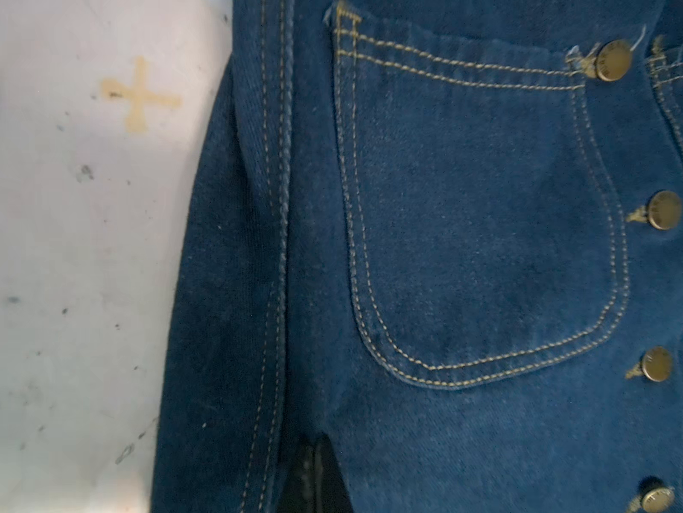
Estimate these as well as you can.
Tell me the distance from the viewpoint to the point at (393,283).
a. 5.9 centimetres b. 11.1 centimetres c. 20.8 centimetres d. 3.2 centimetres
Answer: b
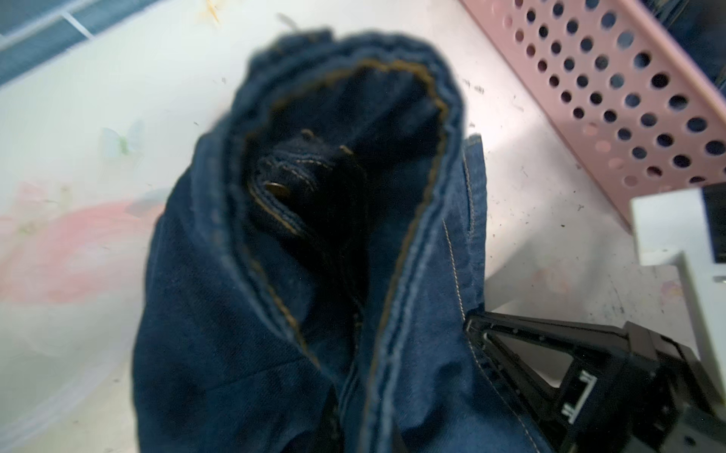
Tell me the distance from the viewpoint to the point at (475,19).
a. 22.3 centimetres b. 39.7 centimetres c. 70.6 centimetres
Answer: a
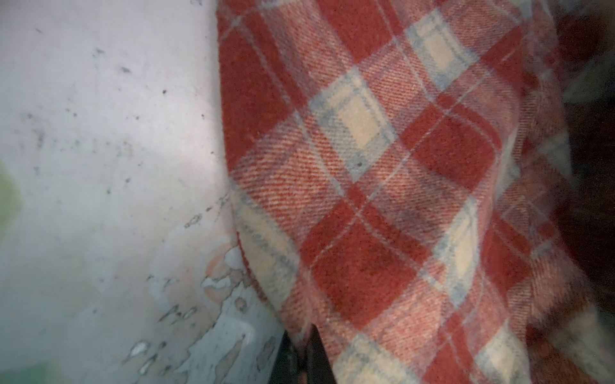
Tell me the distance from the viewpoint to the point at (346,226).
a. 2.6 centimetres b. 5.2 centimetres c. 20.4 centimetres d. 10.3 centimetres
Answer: d
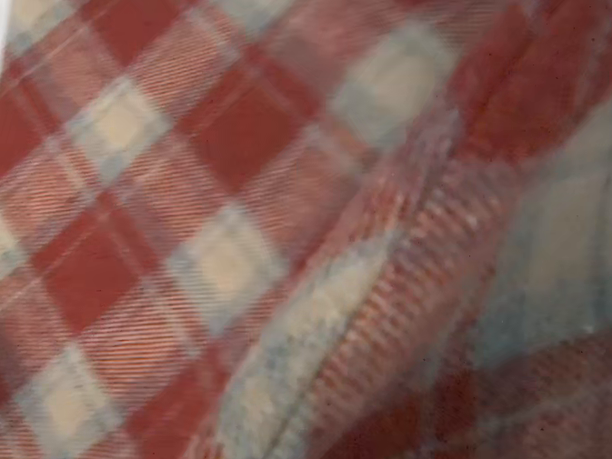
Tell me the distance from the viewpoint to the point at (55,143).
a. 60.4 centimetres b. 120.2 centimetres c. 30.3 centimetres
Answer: c
